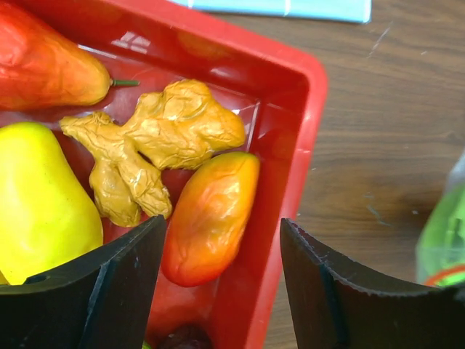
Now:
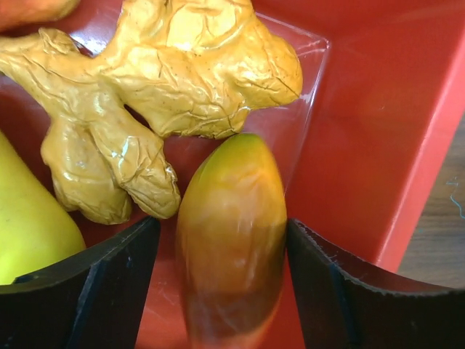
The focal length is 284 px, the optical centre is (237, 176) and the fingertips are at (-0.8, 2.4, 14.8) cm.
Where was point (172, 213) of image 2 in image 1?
[167, 216]
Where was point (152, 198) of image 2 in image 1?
[154, 206]
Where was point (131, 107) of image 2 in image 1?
[141, 153]
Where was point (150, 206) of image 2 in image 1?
[153, 212]
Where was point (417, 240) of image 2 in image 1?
[347, 239]
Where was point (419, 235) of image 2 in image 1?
[348, 235]
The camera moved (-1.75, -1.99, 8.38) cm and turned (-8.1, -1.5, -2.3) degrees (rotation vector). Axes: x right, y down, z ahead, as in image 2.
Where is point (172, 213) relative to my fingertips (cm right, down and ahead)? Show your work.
Match in image 1: (167, 216)
Lens distortion: small
With the camera's turn undone = (167, 216) rotated by (8.1, 1.5, 2.3) degrees = (175, 173)
Parallax in y = 173 - 213 = -40 px
Pixels from centre = 173 - 176 = -3 px
Depth = (focal length * move down - pixels from centre * move ahead) / parallax = (284 * (-1.99) - (-3) * 8.38) / (-40) = (-565.16 - (-25.14)) / (-40) = -540.02 / (-40) = 13.5 cm
Right of the camera = (x - centre x) * depth / focal length = (172 - 237) * 13.5 / 284 = -3.1 cm
Down from the camera = (y - centre y) * depth / focal length = (213 - 176) * 13.5 / 284 = 1.8 cm
From the fingertips = (right, down, depth) - fingertips = (-3.1, 1.8, 13.5) - (-0.8, 2.4, 14.8) = (-2.3, -0.6, -1.3) cm
Would the fingertips close on that exact spot? maybe
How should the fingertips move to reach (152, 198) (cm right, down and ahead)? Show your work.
Match in image 1: (154, 206)
Lens distortion: small
With the camera's turn undone = (154, 206) rotated by (8.1, 1.5, 2.3) degrees = (162, 163)
Parallax in y = 163 - 198 = -35 px
Pixels from centre = 163 - 176 = -13 px
Depth = (focal length * move down - pixels from centre * move ahead) / parallax = (284 * (-1.99) - (-13) * 8.38) / (-35) = (-565.16 - (-108.94)) / (-35) = -456.22 / (-35) = 13.0 cm
Right of the camera = (x - centre x) * depth / focal length = (152 - 237) * 13.0 / 284 = -3.9 cm
Down from the camera = (y - centre y) * depth / focal length = (198 - 176) * 13.0 / 284 = 1.0 cm
From the fingertips = (right, down, depth) - fingertips = (-3.9, 1.0, 13.0) - (-0.8, 2.4, 14.8) = (-3.1, -1.4, -1.8) cm
Would the fingertips close on that exact spot? no
